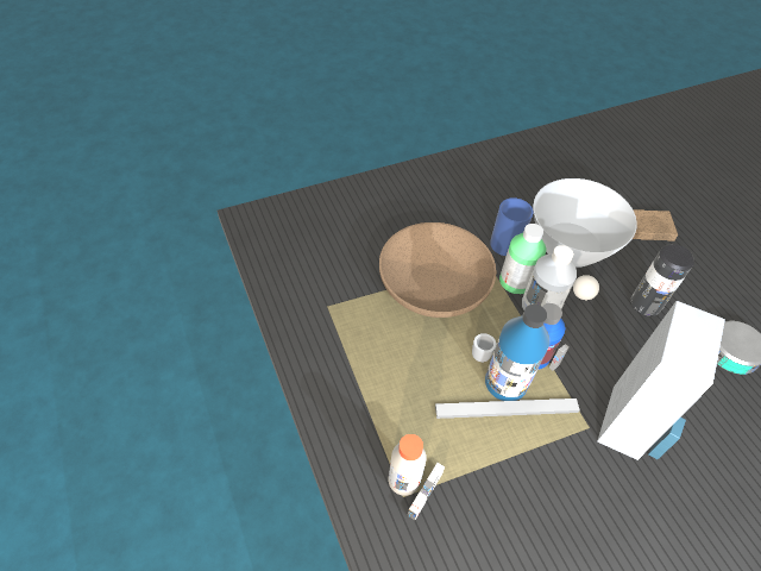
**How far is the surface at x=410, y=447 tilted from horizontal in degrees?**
0

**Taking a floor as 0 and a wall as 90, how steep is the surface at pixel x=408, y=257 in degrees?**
31

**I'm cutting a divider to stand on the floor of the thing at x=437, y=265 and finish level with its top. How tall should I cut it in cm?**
4.9

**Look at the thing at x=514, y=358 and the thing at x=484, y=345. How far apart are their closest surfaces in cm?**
1.0

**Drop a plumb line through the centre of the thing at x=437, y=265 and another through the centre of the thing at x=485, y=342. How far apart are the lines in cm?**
15.5

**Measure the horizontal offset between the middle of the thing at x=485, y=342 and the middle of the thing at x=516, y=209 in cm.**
24.6

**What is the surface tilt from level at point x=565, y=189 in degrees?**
70

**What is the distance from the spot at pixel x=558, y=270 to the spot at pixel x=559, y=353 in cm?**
12.8

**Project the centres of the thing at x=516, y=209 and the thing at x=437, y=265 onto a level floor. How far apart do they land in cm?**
16.9

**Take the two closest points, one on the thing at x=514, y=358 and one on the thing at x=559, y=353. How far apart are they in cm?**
4.3

